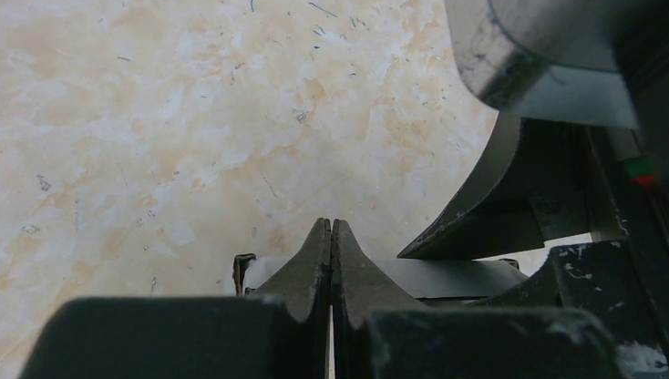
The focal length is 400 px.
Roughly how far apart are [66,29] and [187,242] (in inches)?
6.20

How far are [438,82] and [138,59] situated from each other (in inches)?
8.77

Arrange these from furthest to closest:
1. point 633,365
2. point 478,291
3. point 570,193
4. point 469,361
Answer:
1. point 478,291
2. point 570,193
3. point 633,365
4. point 469,361

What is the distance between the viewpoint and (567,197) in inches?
4.84

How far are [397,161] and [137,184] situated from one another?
0.17m

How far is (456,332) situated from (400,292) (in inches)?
1.99

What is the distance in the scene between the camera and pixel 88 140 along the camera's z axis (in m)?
0.22

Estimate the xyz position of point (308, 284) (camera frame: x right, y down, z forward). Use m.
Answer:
(-0.006, 0.021, 0.087)

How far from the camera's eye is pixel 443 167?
0.29 meters

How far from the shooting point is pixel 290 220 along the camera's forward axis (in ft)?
0.80

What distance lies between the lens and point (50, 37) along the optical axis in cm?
23.7

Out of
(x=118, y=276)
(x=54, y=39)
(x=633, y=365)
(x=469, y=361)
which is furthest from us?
(x=54, y=39)

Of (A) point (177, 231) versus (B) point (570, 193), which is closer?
(B) point (570, 193)

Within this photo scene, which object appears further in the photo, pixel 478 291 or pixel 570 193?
pixel 478 291

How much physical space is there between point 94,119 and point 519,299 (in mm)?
238

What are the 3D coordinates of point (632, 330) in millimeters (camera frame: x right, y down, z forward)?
(52, 24, 68)

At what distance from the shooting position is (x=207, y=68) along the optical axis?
0.26 m

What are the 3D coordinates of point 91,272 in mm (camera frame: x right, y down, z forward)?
(-126, 43, 203)

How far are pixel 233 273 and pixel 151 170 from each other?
77 millimetres

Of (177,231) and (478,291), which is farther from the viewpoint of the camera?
(177,231)

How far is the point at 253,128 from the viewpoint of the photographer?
0.26 metres

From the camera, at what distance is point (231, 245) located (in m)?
0.23

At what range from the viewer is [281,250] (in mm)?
237
